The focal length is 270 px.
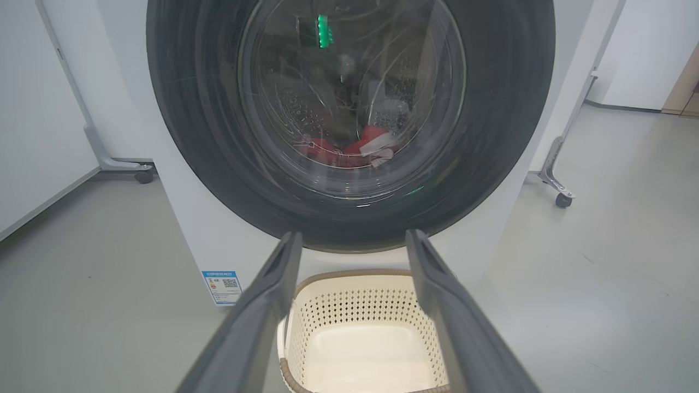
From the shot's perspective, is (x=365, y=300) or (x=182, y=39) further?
(x=365, y=300)

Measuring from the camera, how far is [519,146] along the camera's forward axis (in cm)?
33.4

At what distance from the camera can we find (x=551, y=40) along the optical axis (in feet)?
0.872

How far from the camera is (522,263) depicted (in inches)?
28.29

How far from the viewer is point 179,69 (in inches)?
10.86

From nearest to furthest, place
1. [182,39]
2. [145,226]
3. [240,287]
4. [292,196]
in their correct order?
[182,39] → [292,196] → [240,287] → [145,226]

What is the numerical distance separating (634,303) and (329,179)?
2.639ft

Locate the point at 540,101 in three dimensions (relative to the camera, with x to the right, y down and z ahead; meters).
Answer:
(0.221, -0.106, 0.301)

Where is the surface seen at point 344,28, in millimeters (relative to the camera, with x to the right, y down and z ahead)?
(-4, -208, 333)

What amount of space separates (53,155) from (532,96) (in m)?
1.190

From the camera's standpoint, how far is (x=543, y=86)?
292mm

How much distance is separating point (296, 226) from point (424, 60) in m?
0.292

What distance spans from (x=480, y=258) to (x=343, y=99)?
1.242 ft

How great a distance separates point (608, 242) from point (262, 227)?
103.6 cm

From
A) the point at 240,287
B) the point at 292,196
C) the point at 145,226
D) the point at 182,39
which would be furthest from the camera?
the point at 145,226

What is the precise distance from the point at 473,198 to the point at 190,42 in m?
0.394

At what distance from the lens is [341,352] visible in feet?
1.616

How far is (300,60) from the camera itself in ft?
1.189

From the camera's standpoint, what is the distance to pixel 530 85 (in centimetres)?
29.7

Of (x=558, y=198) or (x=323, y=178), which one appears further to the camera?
(x=558, y=198)

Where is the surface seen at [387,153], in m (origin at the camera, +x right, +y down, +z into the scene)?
(0.069, -0.069, 0.466)

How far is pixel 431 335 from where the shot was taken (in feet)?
1.567

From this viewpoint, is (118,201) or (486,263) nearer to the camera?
(486,263)
